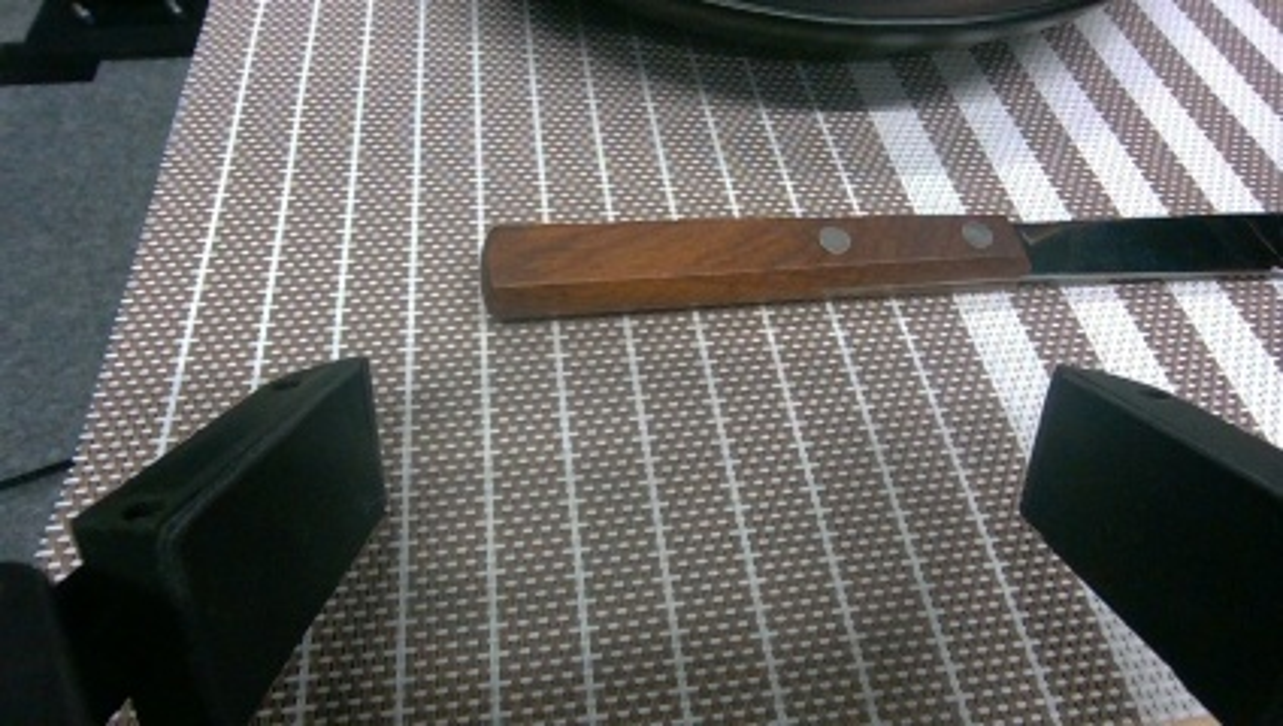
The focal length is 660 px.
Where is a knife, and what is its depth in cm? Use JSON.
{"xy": [564, 270], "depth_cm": 11.4}
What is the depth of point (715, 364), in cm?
11.8
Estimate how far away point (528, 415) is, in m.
0.111
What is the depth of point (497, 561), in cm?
9.9
